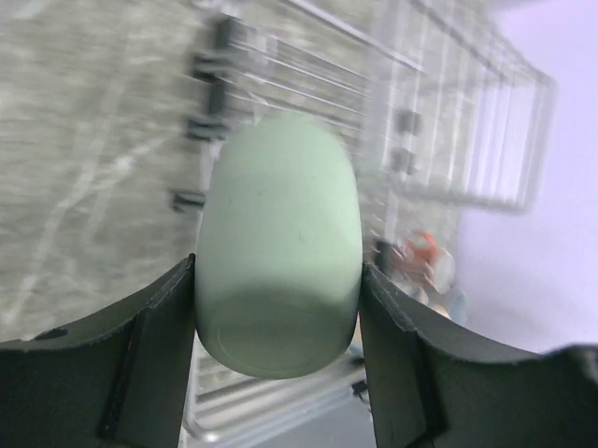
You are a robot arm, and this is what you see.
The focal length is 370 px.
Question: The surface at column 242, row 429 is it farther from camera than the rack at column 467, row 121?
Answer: no

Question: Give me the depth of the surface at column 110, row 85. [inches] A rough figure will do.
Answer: 13 inches

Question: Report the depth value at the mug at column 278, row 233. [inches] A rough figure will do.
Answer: 5 inches

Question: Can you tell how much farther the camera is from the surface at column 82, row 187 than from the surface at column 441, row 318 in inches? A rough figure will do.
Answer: 9 inches

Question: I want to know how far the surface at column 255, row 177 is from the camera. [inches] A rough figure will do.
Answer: 5 inches

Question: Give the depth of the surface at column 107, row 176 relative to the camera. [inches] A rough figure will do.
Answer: 13 inches

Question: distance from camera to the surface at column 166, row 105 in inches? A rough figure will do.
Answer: 14 inches

